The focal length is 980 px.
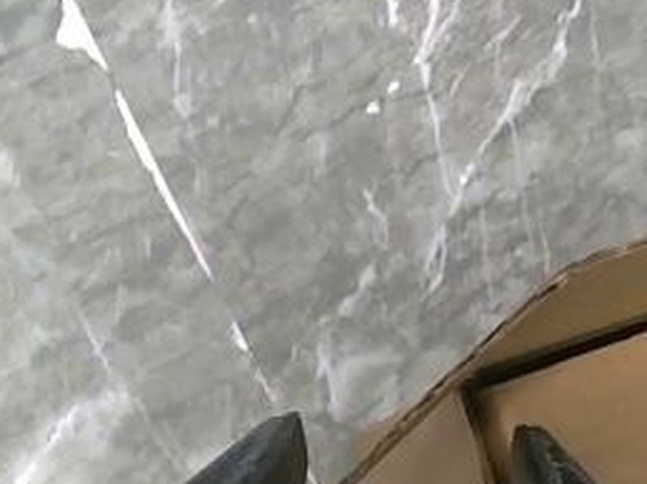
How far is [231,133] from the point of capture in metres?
0.300

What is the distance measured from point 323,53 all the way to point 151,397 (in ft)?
0.394

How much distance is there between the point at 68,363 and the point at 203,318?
0.123ft

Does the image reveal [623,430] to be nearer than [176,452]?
Yes

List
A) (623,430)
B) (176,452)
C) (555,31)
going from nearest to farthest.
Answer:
(623,430) < (176,452) < (555,31)

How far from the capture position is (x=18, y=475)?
257 mm

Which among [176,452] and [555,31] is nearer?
[176,452]

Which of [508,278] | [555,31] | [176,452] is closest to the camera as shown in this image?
[176,452]

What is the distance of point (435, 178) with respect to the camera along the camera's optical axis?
304mm

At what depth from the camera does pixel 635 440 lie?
0.172 m

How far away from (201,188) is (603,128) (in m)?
0.132

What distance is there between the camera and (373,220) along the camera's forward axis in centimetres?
29.6

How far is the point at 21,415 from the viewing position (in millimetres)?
263

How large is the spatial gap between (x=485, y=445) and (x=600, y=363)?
26 mm

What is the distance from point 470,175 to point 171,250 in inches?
3.70

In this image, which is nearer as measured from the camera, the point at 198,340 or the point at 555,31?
the point at 198,340

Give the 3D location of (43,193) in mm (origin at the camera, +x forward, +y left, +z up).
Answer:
(286, 77, 13)

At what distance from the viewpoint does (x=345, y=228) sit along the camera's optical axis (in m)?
0.294

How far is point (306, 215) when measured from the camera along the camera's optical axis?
0.963 feet

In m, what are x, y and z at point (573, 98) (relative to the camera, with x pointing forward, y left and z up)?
(0.321, -0.083, 0.047)

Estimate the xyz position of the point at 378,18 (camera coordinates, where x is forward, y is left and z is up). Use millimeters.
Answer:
(322, -18, 71)

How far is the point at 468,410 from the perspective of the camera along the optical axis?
172mm
